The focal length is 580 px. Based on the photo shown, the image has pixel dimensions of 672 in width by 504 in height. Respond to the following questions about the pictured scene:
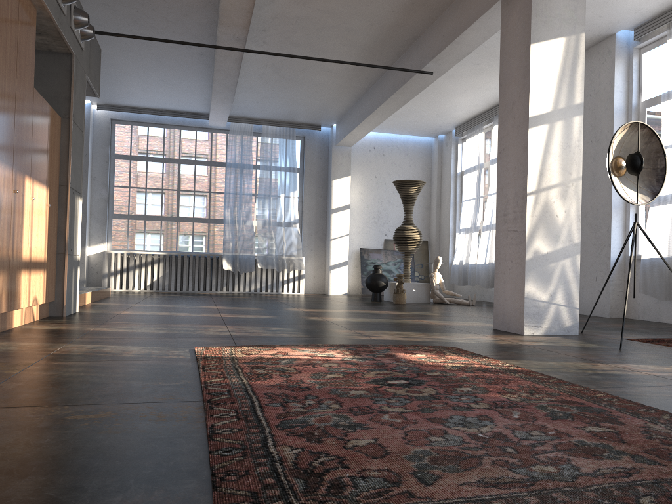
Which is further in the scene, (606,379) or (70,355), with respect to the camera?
(70,355)

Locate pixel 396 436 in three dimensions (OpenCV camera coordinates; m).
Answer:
(0.11, 0.55, 1.87)

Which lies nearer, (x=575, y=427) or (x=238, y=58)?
(x=575, y=427)

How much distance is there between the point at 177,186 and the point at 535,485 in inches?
497

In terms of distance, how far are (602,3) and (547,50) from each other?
2540 millimetres

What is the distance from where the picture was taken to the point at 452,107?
39.0 feet

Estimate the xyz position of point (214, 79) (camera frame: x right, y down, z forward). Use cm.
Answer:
(-227, -289, 903)

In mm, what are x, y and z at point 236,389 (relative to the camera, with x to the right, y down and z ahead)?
(-537, 540, 2516)

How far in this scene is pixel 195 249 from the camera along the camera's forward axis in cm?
1311

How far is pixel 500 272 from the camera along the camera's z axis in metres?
5.79

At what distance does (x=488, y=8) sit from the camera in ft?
21.0

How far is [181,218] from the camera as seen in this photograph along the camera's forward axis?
13.0 meters

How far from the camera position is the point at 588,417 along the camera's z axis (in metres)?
2.21

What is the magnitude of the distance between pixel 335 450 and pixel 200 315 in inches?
205

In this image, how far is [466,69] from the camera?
9.67m

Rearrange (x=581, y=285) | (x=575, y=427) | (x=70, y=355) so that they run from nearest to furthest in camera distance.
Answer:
(x=575, y=427)
(x=70, y=355)
(x=581, y=285)

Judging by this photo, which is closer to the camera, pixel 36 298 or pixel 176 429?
pixel 176 429

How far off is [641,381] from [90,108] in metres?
12.3

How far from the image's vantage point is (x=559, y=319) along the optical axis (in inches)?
215

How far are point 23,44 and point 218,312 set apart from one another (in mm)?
3503

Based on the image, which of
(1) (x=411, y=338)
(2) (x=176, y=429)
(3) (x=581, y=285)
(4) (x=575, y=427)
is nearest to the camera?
(2) (x=176, y=429)

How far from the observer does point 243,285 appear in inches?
515

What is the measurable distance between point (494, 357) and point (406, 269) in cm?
737
